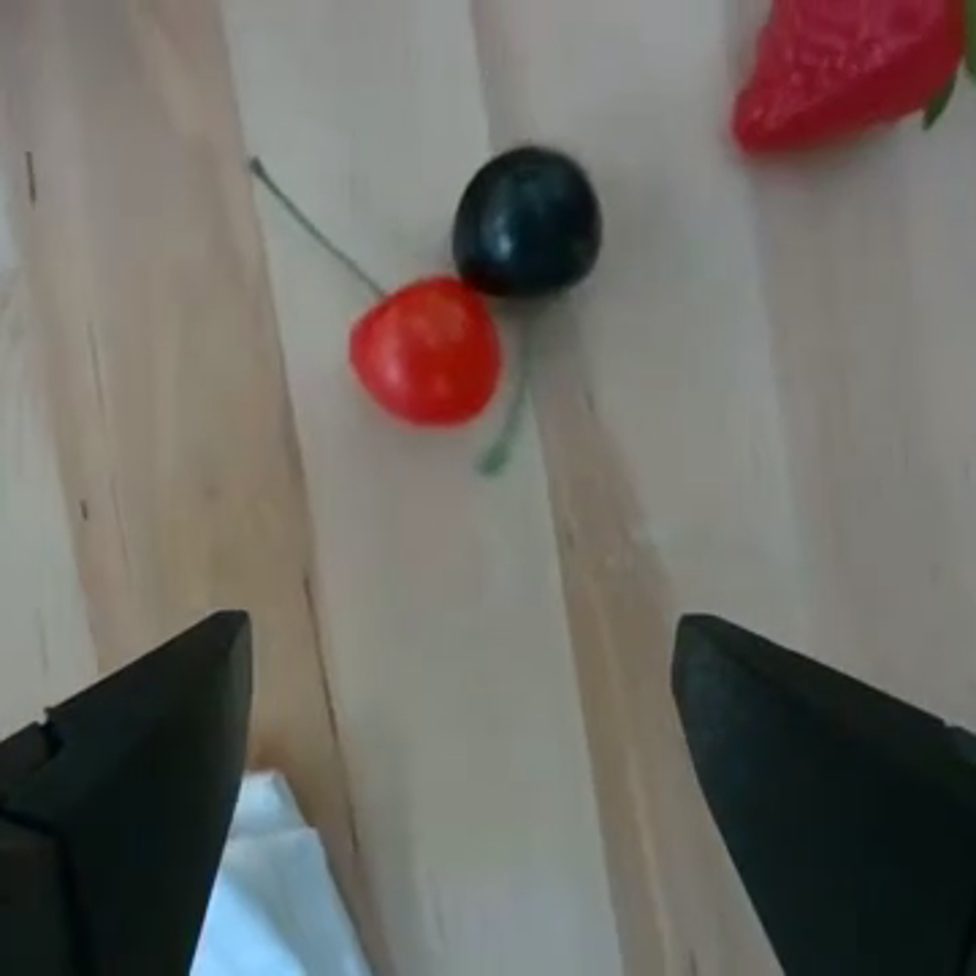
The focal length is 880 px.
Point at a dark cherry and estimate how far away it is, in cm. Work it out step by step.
Pixel: (527, 229)
Edge pixels: (527, 147), (527, 296)
Span in the image = 296 - 147 = 149 px
Real span ≈ 2.4 cm
Depth = focal length × real span / span in the image = 880 × 2.4 / 149 = 14.2 cm
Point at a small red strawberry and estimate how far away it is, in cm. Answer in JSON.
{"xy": [858, 58], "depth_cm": 13.7}
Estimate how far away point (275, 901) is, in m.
0.16
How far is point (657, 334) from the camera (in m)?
0.16
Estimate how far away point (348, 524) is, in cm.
16.2
